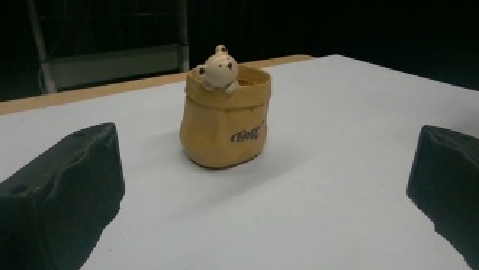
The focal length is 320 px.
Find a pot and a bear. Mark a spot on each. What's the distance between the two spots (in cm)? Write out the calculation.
Pot: at (227, 122), depth ≈ 26.6 cm
Bear: at (218, 68), depth ≈ 23.8 cm
Difference across the image ≈ 3.8 cm
Depth difference = 26.6 − 23.8 = 2.8 cm
Distance = √(difference across the image² + depth difference²) = √(3.8² + 2.8²) = 4.7 cm
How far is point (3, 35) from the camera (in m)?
1.519
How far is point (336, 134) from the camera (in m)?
0.372
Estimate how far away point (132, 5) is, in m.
1.813
